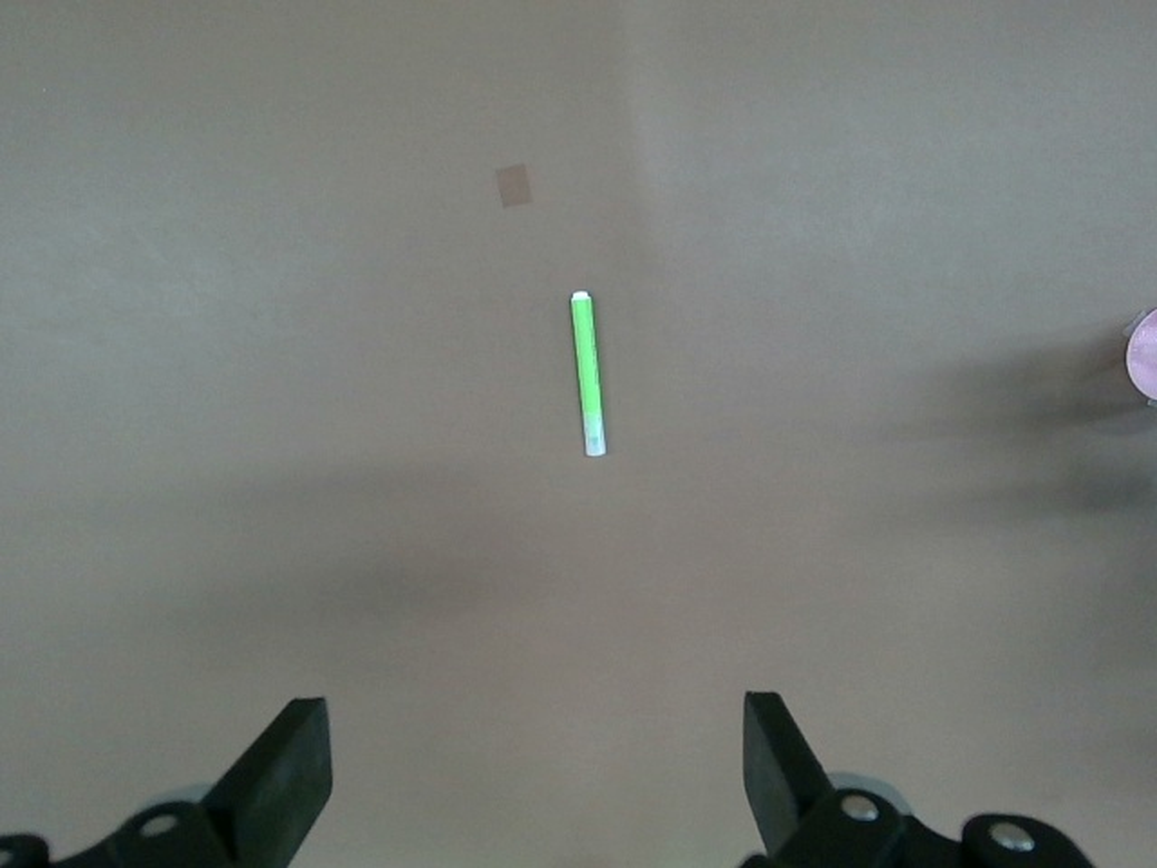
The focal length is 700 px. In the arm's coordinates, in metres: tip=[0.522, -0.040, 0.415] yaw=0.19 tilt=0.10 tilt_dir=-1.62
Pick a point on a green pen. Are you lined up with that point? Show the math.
Green pen: at (581, 302)
Spot straight below the gripper: (583, 425)
Offset right in the image ≈ 0.001 m
Offset up in the image ≈ 0.099 m
Image right, in the arm's axes = (cos(yaw), sin(yaw)) = (cos(0.19), sin(0.19)) = (0.982, 0.189)
Image up, in the arm's axes = (-sin(yaw), cos(yaw)) = (-0.189, 0.982)
Move = offset right × image right + offset up × image up = 0.001 × (0.982, 0.189) + 0.099 × (-0.189, 0.982) = (-0.018, 0.097) m
Target = tip + move = (0.522, -0.040) + (-0.018, 0.097) = (0.504, 0.057) m
Distance to move = √((-0.018)² + 0.097²) = 0.099 m
Lined up (within 0.02 m)? 0.099 ≥ 0.02, so no
